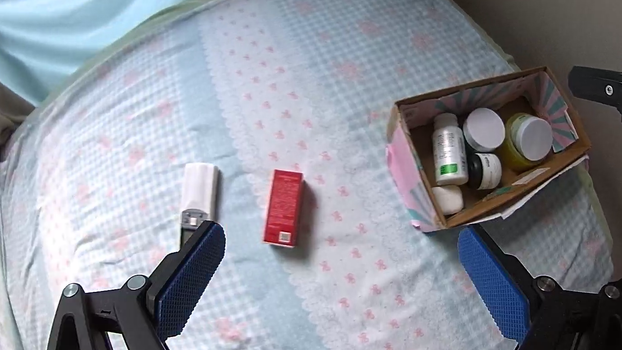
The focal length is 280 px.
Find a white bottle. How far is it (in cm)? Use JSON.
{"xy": [448, 154], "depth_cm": 38.0}
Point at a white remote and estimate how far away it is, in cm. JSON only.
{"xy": [200, 195], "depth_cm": 38.2}
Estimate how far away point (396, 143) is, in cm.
38.2
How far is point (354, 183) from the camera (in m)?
0.416
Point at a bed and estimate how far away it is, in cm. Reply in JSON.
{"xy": [298, 73], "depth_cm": 48.4}
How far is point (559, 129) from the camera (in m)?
0.391
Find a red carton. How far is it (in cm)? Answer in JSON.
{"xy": [285, 206], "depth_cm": 36.5}
